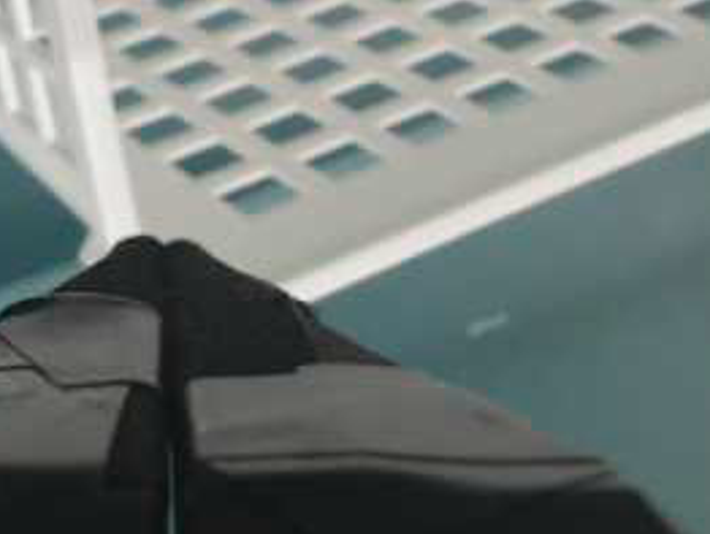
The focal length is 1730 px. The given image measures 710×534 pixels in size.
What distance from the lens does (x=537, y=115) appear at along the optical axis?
285 millimetres

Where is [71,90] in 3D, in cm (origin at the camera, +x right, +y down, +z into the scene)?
(-3.8, -2.4, 22.9)

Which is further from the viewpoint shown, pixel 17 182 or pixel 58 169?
pixel 17 182

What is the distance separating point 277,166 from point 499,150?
0.04 m

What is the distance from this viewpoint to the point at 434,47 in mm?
309

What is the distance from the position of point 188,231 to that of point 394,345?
0.18m

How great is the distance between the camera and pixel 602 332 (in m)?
0.48

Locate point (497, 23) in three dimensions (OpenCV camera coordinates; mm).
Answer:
(26, -44, 316)

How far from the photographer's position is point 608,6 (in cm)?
32.0

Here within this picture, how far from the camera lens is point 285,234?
0.26m

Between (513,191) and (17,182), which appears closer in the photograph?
(513,191)

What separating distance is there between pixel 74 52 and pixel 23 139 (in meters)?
0.04

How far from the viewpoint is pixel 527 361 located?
470mm

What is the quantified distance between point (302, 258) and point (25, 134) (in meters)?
0.05

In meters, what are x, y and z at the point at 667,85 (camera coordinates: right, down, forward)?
(0.052, -0.030, 0.291)

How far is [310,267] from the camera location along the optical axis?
0.823 feet

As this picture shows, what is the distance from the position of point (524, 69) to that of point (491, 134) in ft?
0.08

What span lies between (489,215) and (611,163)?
25mm

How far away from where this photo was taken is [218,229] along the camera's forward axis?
26.0 centimetres

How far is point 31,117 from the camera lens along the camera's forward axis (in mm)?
260
